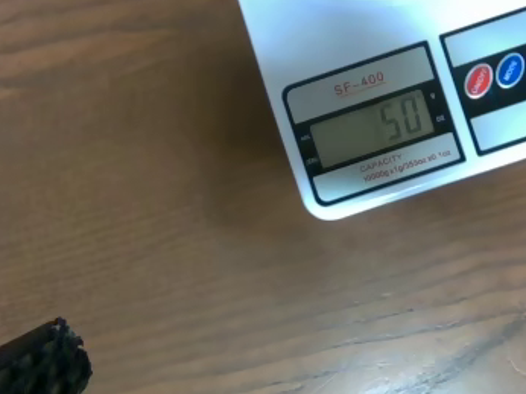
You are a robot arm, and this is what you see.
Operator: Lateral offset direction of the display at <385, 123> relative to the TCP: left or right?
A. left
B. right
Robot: B. right
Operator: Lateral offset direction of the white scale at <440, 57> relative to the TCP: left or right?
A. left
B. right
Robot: B. right
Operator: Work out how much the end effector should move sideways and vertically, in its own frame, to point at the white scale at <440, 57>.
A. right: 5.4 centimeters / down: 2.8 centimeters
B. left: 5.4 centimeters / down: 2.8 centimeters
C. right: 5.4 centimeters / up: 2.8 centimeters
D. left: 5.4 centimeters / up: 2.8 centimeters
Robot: C. right: 5.4 centimeters / up: 2.8 centimeters
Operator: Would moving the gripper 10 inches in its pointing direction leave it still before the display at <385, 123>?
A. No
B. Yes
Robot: A. No
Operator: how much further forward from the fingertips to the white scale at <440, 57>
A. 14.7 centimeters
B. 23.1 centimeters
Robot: A. 14.7 centimeters
